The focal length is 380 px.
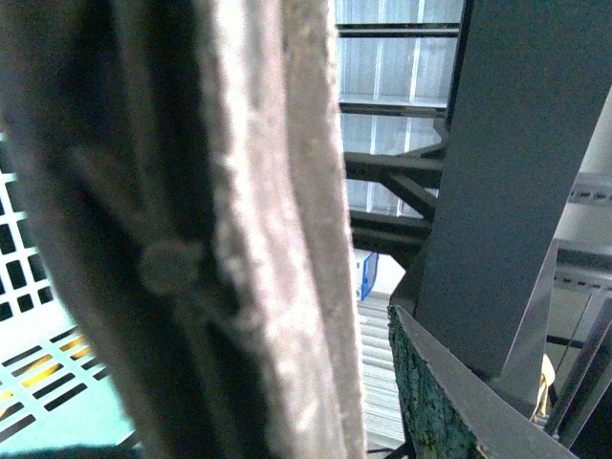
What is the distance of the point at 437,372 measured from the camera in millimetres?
73

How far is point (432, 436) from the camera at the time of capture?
0.239ft

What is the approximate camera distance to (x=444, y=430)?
0.068 meters

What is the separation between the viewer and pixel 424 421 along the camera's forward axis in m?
0.076

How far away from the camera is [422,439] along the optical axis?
0.256ft

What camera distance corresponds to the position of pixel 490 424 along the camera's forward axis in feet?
0.201

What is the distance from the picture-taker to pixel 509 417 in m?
0.063

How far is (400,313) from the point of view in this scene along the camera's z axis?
0.309ft

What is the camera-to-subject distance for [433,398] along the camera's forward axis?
0.072 meters
